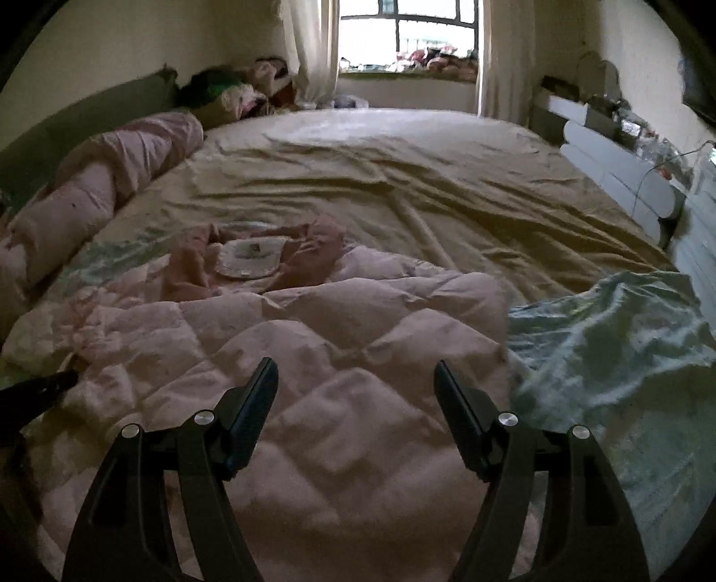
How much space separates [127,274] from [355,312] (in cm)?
37.3

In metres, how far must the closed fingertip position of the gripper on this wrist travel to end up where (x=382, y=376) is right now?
0.05

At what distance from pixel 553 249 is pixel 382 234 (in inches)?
9.87

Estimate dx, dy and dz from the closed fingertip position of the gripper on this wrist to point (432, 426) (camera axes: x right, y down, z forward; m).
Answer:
(0.045, 0.043, 0.017)

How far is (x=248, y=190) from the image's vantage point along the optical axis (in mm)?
518

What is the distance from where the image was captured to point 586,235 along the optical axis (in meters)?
0.34

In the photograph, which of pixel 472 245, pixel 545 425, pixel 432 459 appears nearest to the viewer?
pixel 432 459

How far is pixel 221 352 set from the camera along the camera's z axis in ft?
0.61

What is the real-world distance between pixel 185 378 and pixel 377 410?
134 mm

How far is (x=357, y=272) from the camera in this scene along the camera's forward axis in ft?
0.89

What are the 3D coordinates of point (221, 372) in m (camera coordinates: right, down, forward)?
(-0.094, 0.055, 0.170)

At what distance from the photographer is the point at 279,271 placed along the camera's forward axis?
0.28m

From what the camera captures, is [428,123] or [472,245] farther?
[428,123]

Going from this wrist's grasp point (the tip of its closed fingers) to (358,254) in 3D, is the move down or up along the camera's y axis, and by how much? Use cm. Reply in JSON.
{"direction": "up", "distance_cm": 7.8}

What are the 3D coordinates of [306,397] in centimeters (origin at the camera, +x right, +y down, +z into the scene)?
(-3.1, 6.5, 16.2)

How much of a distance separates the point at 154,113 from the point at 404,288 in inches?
77.42

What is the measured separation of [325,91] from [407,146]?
182.9 cm

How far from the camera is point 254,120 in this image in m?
1.30

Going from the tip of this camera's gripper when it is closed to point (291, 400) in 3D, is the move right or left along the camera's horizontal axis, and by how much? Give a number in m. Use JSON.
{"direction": "left", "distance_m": 0.042}

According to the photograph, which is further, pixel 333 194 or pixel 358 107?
pixel 358 107

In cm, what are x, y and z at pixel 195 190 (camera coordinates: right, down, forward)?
(-41.0, -26.6, 58.0)

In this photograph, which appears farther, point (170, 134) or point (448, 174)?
point (170, 134)

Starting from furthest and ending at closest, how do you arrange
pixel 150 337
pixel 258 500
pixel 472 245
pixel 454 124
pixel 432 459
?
pixel 454 124 → pixel 472 245 → pixel 150 337 → pixel 432 459 → pixel 258 500

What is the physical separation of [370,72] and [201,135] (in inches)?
70.98

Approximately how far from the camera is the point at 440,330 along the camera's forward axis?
0.19 meters

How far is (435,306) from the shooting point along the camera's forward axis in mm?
205

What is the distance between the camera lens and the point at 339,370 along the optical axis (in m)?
0.18
